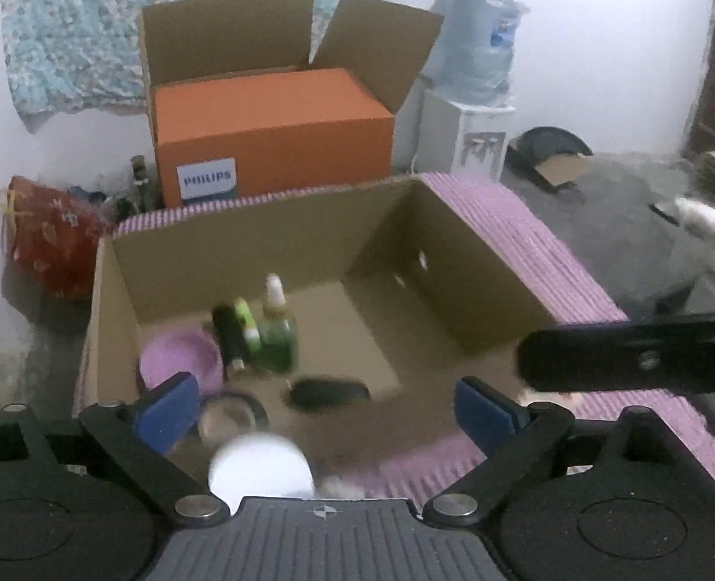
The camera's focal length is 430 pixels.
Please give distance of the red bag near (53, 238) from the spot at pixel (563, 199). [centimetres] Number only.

174.3

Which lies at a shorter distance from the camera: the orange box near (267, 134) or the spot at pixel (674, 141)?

orange box near (267, 134)

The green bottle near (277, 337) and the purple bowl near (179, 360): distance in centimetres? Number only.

9.7

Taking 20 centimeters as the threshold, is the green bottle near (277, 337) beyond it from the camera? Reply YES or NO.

YES

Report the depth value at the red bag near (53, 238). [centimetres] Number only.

78.9

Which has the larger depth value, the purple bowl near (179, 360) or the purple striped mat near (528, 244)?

purple striped mat

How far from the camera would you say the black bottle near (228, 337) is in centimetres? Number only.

36.0

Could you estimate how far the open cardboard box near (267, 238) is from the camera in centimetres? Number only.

38.5

